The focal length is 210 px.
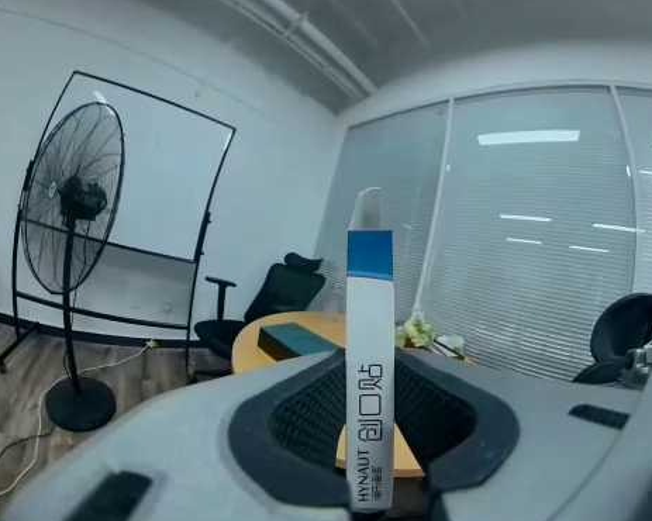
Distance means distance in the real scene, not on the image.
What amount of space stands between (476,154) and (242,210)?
1.76 m

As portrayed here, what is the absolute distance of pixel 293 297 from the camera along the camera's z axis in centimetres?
160.8

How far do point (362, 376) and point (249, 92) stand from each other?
7.159 ft

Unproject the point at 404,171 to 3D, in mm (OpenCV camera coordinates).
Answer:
(553, -641, 1370)

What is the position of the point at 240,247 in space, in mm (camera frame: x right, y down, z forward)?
(-722, -106, 1763)

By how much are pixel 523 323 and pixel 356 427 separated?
1141 millimetres

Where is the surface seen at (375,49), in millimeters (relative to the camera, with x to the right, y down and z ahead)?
(466, -2365, 1711)

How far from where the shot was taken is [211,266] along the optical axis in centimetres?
165.1

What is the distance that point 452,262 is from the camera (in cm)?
104.9

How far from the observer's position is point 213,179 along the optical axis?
1221mm

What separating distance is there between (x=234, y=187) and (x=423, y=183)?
1.45 m

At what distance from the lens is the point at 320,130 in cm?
201.5

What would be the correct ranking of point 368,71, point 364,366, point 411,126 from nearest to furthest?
point 364,366 → point 411,126 → point 368,71

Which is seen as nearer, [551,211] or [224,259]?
[551,211]

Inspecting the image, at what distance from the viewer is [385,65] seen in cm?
165.0

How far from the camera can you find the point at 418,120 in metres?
1.32

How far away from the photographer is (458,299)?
1.00 metres

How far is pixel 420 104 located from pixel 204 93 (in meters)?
1.70

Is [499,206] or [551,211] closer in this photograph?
[551,211]

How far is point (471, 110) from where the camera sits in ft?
3.31

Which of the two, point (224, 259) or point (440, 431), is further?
point (224, 259)

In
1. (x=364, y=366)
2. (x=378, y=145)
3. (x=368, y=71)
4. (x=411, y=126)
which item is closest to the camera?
(x=364, y=366)

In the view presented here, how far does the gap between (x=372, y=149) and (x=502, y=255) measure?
1.31m
